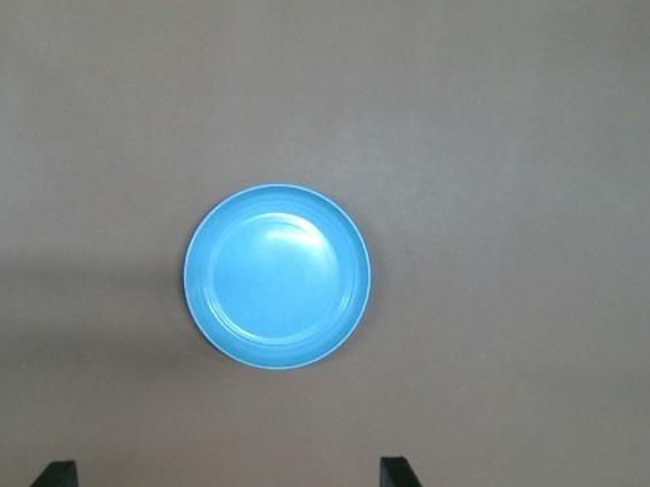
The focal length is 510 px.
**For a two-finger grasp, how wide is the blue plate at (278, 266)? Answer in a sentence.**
The physical width of the blue plate at (278, 266) comes out to 19.8 cm.

